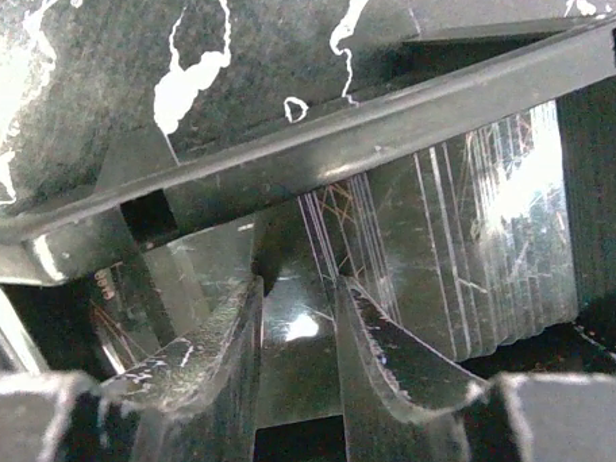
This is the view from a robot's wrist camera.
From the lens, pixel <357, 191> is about 7 in away.
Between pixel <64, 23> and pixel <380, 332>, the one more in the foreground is pixel <380, 332>.
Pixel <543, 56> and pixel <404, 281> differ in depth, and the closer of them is pixel <543, 56>.
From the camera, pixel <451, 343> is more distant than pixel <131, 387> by 5 in.
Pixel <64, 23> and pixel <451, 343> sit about 6 in from each other.
